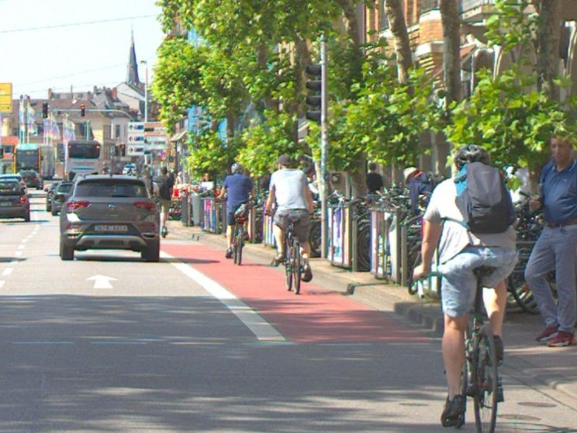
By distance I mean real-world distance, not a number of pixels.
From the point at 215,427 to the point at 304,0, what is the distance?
116ft

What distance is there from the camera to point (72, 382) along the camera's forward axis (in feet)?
62.0

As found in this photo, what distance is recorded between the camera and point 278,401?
58.7ft

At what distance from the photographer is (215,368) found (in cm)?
2026

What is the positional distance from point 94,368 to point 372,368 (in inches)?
86.9

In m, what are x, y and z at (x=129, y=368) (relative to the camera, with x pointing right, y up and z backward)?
(-1.20, -1.14, -20.07)

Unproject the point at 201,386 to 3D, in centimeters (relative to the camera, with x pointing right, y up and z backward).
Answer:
(-62, -119, -1877)

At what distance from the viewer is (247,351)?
22.3 m

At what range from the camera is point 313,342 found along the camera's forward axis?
23750 mm

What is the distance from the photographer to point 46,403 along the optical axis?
1711 centimetres

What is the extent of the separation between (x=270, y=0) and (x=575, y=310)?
27.3m

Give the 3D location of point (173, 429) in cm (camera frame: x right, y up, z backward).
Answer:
(-68, -125, -1570)

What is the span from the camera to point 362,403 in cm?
1792

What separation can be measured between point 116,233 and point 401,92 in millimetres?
6178

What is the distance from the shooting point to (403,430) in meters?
16.1

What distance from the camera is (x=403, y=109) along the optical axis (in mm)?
43671
